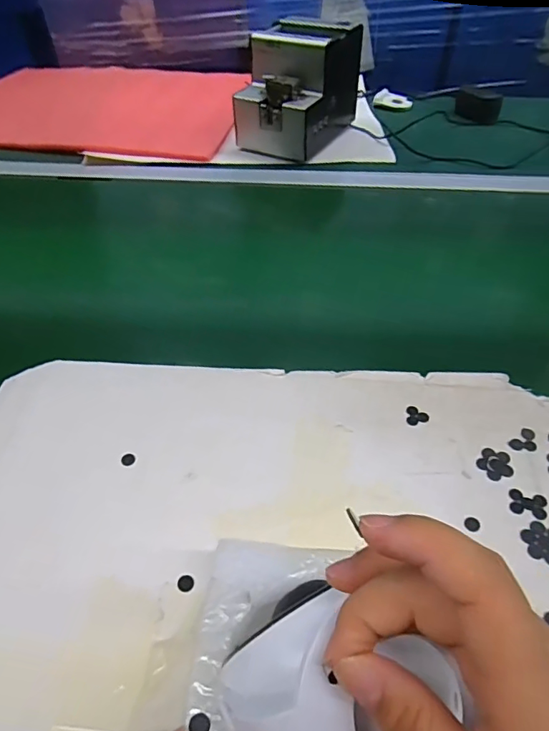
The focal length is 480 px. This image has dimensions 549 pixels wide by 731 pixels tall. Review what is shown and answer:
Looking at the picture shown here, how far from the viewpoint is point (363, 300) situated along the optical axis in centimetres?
129.5

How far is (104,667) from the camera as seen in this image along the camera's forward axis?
0.280 metres

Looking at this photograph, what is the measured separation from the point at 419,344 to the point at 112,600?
1128mm

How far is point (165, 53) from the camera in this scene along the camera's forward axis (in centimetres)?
102.7

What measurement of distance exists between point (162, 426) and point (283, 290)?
0.967m

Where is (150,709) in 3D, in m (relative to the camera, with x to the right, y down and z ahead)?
(-0.067, 0.187, 0.259)

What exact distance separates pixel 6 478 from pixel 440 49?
1.087 meters

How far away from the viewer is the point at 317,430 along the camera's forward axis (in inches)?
15.43

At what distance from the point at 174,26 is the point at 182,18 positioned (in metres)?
0.024

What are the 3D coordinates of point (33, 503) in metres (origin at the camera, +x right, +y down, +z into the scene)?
(-0.177, 0.101, 0.351)

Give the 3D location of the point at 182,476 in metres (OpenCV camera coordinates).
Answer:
(-0.070, 0.085, 0.366)

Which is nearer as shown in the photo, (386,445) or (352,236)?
(386,445)

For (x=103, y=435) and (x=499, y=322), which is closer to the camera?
(x=103, y=435)

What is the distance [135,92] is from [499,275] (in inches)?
36.34

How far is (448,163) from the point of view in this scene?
28.60 inches

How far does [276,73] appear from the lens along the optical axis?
0.692m

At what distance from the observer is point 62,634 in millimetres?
296

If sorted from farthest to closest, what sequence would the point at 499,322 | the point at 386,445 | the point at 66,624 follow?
1. the point at 499,322
2. the point at 386,445
3. the point at 66,624

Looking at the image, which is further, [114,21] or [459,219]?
[459,219]

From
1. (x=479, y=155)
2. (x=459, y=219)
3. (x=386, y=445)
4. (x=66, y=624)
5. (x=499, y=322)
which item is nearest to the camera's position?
(x=66, y=624)

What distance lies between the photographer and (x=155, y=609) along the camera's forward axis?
0.298 meters

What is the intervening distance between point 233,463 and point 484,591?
0.260 meters

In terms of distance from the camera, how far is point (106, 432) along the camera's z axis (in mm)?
391
